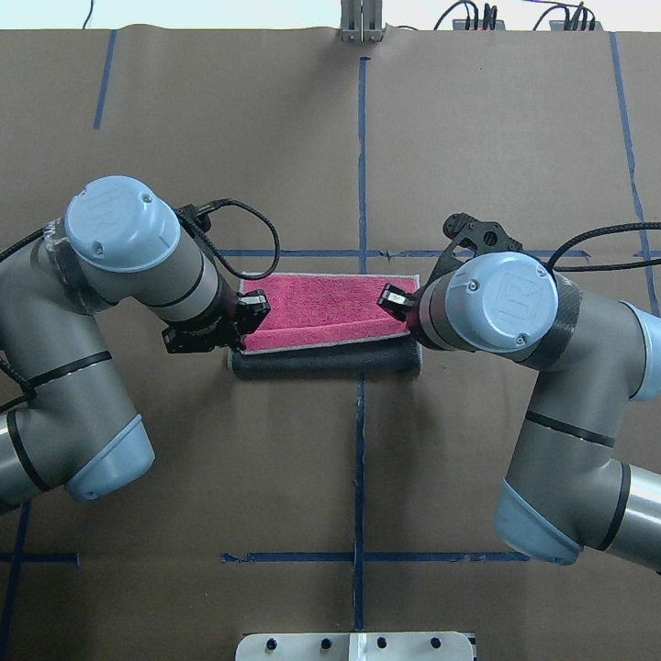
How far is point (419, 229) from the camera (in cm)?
90.5
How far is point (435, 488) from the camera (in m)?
0.786
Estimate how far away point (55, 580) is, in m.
0.740
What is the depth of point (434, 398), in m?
0.824
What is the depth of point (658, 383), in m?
0.524
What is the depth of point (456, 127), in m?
0.975
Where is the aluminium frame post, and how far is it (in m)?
(361, 20), 0.991 m
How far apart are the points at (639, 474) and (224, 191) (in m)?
0.681
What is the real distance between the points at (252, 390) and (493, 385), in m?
0.312
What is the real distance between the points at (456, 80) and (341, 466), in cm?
62.5
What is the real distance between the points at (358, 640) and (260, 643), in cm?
11.1
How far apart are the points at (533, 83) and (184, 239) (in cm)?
68.6
